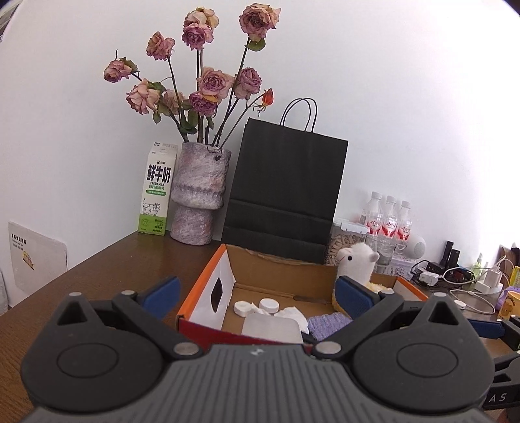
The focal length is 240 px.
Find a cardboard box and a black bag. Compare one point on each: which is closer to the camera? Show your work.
Cardboard box: at (237, 273), depth ≈ 39.7 cm
Black bag: at (288, 173), depth ≈ 56.1 cm
Comparison: 39.7 < 56.1
Closer: cardboard box
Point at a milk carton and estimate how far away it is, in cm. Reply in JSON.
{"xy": [161, 157], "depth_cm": 55.5}
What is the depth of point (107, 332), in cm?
5.8
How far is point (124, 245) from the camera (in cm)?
46.6
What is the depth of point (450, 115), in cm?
65.2
